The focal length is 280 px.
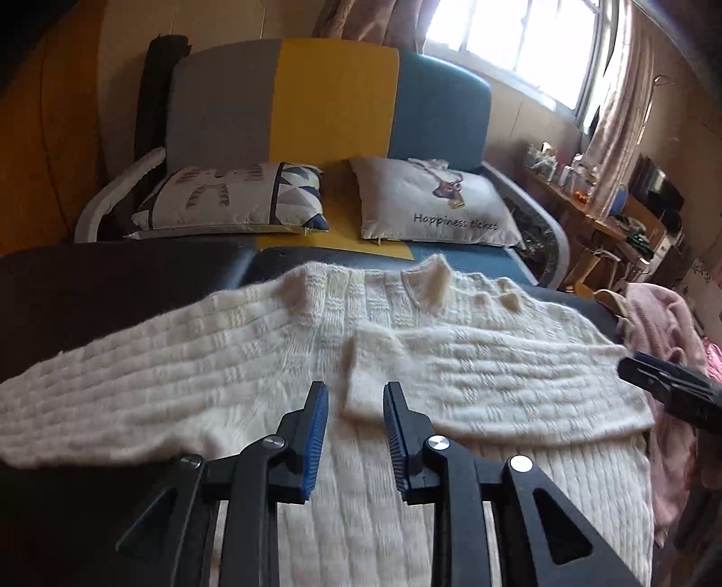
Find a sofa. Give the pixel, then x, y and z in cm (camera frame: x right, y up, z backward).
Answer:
(334,104), at (-6.5, 64.2, -66.9)

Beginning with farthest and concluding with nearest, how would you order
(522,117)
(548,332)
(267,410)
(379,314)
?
(522,117) → (548,332) → (379,314) → (267,410)

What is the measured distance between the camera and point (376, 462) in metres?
0.16

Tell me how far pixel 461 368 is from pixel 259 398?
0.15 metres

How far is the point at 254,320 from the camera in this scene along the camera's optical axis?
21.1 centimetres

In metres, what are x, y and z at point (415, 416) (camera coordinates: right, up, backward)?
(0.021, -0.037, -0.094)

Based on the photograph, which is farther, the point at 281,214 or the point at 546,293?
the point at 281,214

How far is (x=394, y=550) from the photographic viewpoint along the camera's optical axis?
4.61 inches

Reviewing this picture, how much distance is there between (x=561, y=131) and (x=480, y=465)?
175.7 centimetres

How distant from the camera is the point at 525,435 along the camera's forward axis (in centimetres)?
17.2

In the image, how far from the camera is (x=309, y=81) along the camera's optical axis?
23.92 inches

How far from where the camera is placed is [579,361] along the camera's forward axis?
0.24 meters

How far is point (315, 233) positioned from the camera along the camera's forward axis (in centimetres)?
66.4

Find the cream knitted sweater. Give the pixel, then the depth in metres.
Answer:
(280, 334), 0.207 metres

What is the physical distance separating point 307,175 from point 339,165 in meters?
0.17

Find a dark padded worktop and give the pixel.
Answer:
(90, 289)

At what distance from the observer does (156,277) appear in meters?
0.25

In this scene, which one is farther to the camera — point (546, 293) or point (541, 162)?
point (541, 162)

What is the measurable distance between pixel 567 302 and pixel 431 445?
0.41 meters

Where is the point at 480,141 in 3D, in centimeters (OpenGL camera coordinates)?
(45.6, 63.6, -79.6)
